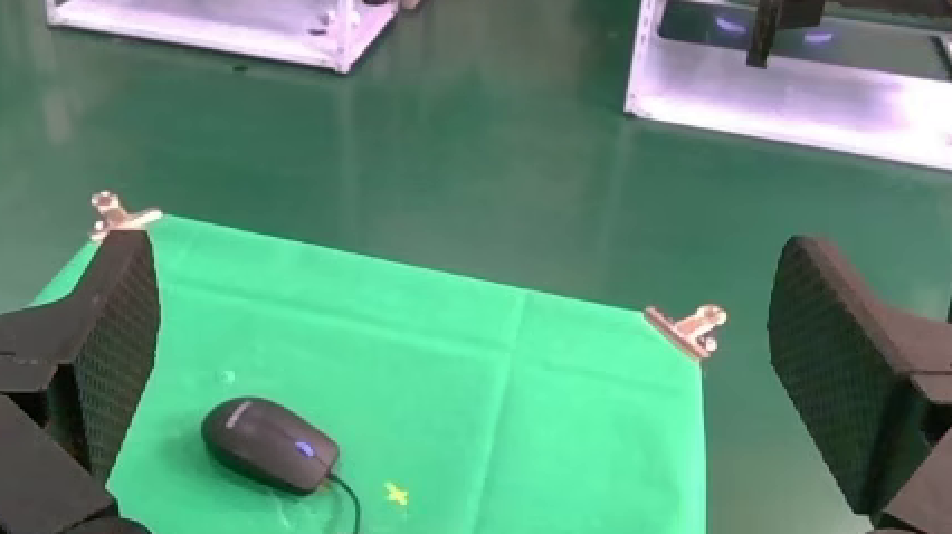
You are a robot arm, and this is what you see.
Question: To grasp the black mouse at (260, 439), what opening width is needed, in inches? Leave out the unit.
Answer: 2.1

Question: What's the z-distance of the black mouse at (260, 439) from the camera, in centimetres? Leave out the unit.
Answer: 69.5

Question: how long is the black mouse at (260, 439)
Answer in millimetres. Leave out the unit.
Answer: 99

